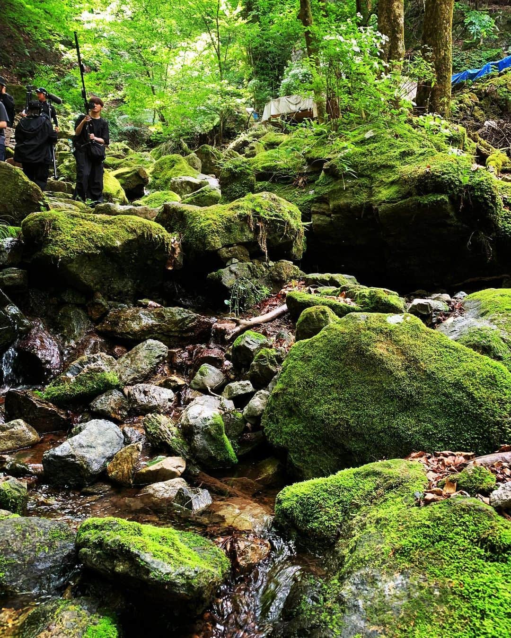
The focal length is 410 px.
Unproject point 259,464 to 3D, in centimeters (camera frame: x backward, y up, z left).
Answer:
(-408, -145, -4)

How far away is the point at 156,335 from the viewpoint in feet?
22.3

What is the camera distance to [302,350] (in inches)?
166

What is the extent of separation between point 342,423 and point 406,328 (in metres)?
1.19

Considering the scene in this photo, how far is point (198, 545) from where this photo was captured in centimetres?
268

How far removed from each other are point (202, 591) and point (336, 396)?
1893 millimetres

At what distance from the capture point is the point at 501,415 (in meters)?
3.12

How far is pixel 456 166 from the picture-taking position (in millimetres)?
7254

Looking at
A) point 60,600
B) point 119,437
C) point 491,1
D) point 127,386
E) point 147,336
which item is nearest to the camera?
point 60,600

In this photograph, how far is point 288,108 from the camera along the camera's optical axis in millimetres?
19406

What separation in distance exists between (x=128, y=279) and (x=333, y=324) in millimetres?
4642

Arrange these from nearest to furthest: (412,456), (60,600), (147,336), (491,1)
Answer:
(60,600), (412,456), (147,336), (491,1)

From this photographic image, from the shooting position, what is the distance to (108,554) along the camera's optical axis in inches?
93.0

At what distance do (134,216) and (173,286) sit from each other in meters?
1.52

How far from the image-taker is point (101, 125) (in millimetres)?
9000

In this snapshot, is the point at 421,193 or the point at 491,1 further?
the point at 491,1

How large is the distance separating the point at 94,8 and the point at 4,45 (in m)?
6.20

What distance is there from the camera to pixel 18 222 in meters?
7.52

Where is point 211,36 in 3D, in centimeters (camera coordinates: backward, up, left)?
(-1834, 1268, 196)

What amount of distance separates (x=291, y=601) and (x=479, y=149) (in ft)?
44.7

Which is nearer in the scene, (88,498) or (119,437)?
(88,498)

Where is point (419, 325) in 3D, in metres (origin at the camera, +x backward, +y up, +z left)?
(-4.01, -0.06, -1.61)

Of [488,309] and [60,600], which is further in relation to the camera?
[488,309]
